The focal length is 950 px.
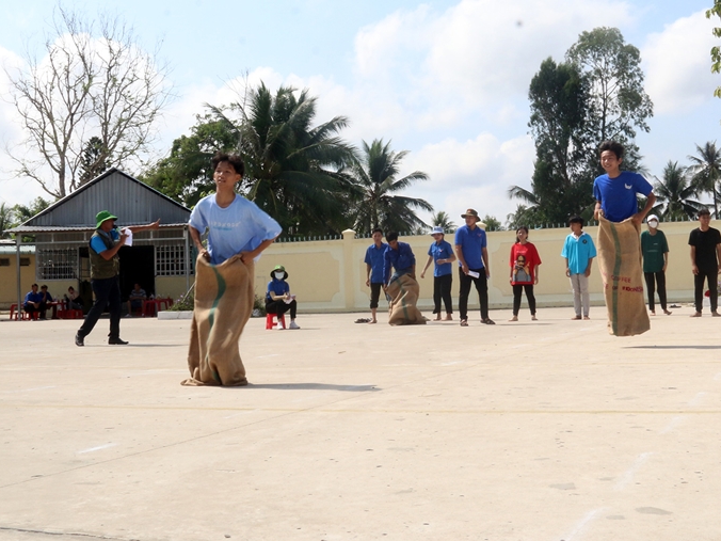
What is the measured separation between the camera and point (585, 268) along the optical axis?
15358 millimetres

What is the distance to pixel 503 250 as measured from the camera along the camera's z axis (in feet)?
80.9

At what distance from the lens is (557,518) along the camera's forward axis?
2.94 metres

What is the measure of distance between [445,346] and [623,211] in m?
2.37

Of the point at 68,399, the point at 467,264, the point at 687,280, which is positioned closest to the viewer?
the point at 68,399

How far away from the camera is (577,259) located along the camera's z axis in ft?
50.6

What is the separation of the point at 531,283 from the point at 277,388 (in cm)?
1008

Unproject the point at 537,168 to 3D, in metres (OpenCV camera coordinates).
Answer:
(8.82, -5.12, 47.37)

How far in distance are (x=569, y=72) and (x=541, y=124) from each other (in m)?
2.89

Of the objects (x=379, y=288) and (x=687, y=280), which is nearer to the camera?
(x=379, y=288)

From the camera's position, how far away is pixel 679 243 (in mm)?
23634

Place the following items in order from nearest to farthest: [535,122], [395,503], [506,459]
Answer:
1. [395,503]
2. [506,459]
3. [535,122]

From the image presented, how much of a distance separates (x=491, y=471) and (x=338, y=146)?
113 feet

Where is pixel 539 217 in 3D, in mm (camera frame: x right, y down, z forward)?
(9039, -2699, 47956)

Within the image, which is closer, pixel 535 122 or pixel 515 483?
pixel 515 483

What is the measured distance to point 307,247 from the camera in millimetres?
26345

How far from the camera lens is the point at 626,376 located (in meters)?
6.34

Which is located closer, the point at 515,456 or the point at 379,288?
the point at 515,456

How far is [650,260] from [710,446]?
11.9 m

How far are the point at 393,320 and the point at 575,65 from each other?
116ft

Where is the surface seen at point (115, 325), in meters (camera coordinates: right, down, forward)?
(-3.19, 0.72, 12.58)

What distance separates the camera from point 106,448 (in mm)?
4426

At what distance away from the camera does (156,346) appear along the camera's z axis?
1188cm
